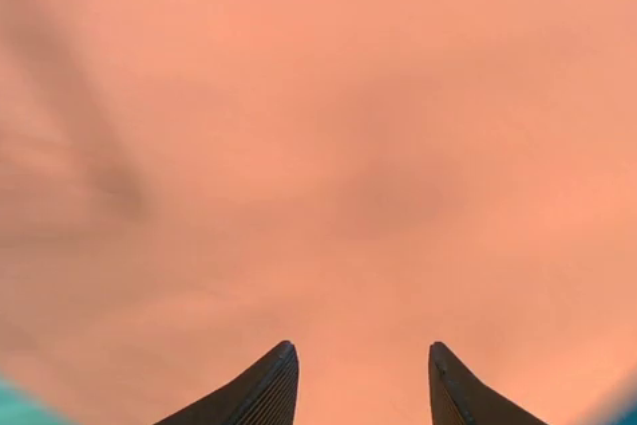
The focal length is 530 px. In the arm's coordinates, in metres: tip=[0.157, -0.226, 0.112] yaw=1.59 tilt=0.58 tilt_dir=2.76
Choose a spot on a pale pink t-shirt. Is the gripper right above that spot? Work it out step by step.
Pale pink t-shirt: pixel (531, 165)
Going straight down, the gripper lands at: (314, 258)
Gap right in the image: about 0.106 m
Gap up in the image: about 0.038 m
Image right, in the arm's axes = (cos(yaw), sin(yaw)) = (cos(1.59), sin(1.59)) = (-0.019, 1.000)
Image up, in the arm's axes = (-sin(yaw), cos(yaw)) = (-1.000, -0.019)
Move = gap right * image right + gap up * image up = 0.106 * (-0.019, 1.000) + 0.038 * (-1.000, -0.019) = (-0.040, 0.105) m
New position = tip + move = (0.157, -0.226) + (-0.040, 0.105) = (0.117, -0.121) m
Length of the move = sqrt((-0.040)^2 + 0.105^2) = 0.112 m
Lined up (within 0.02 m)? 0.112 >= 0.02, so no
